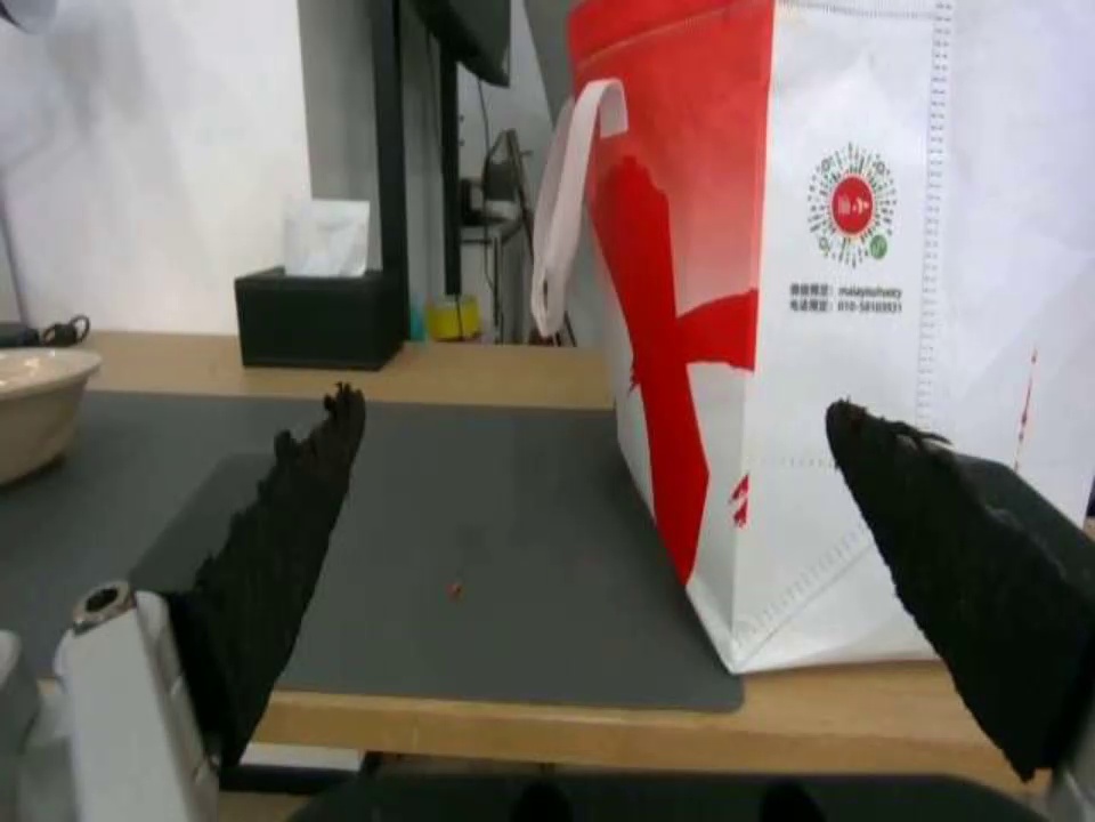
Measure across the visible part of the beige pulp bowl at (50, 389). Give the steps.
Physical span: about 10.6 cm
Edge pixels: (50, 349), (50, 460)
Apparent span = 460 - 349 = 111 px
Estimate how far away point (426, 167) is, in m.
1.34
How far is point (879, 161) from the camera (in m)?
0.28
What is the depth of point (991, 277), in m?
0.28
